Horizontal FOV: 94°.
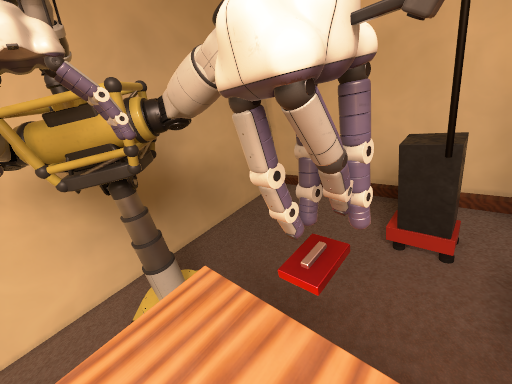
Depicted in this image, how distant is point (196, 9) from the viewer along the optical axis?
1883mm

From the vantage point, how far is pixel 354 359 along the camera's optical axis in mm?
285

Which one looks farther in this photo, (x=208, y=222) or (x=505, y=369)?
(x=208, y=222)

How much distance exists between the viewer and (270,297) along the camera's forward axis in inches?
54.68

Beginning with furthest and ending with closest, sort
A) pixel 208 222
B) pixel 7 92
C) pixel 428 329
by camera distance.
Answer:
pixel 208 222, pixel 7 92, pixel 428 329

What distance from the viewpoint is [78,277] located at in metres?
1.552

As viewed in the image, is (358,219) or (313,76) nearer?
(313,76)

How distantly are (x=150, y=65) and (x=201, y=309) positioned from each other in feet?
5.979

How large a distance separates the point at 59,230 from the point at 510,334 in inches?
90.89

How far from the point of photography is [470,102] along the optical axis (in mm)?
1508

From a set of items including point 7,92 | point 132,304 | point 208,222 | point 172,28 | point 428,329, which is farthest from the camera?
point 208,222

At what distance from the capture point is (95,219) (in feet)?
5.177

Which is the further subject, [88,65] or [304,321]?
[88,65]

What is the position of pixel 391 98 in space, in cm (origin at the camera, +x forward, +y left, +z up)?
(178.5, -101.9, 70.3)

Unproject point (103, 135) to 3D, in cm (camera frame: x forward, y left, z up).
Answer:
(91.4, 58.7, 21.8)

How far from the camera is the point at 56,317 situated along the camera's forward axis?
149.6 centimetres

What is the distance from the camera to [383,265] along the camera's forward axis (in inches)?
55.77

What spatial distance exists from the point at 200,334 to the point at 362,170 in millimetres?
329

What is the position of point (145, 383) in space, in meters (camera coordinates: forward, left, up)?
(0.314, 0.146, -0.253)

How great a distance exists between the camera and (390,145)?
1.934m

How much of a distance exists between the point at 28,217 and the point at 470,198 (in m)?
2.818

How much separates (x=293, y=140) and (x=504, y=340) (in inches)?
81.35

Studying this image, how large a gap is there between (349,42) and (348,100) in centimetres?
6.4
